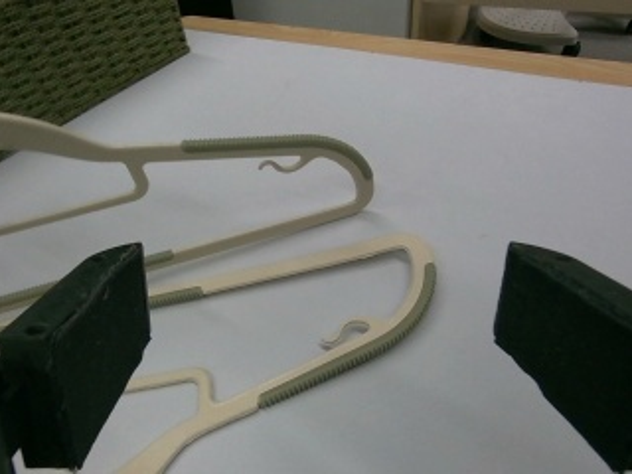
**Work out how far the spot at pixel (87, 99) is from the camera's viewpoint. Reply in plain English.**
Around 436 millimetres.

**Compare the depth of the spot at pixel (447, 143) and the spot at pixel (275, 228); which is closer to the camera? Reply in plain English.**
The spot at pixel (275, 228), it seems.

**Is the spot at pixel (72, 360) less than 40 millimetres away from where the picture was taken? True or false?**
False

